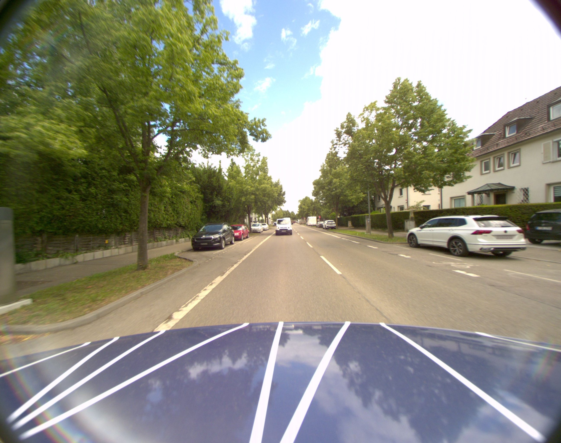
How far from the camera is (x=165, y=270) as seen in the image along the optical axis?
6740 millimetres

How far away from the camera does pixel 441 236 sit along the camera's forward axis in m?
8.68

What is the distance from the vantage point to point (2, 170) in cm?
540

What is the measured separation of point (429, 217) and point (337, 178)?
47.8ft

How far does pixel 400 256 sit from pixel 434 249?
10.7 feet

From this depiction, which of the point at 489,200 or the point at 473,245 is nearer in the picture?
the point at 473,245

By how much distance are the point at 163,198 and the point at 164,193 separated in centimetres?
49

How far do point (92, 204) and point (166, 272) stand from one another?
4.75 meters

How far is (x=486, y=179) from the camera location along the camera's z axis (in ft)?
56.9

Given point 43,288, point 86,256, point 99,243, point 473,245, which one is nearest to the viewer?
point 43,288

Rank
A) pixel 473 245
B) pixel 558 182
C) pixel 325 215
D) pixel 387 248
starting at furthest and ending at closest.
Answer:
pixel 325 215 > pixel 558 182 > pixel 387 248 > pixel 473 245

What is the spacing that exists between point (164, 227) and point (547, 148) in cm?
2574

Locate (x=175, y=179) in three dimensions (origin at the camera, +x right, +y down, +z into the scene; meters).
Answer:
(-3.81, -1.59, 7.05)

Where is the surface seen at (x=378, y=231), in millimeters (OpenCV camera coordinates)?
(11243, 924, 22913)

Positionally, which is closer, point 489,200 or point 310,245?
point 310,245

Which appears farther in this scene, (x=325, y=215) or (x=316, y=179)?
(x=325, y=215)

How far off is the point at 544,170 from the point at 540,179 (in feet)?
2.01

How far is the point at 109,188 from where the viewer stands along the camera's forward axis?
28.4ft

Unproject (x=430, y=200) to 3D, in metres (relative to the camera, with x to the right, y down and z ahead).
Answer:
(21.63, -3.40, 28.62)

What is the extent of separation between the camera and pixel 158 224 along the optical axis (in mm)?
12144

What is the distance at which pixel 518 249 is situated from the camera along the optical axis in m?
6.86

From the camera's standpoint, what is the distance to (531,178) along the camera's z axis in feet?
46.1

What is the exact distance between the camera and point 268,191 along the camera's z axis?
23.6m
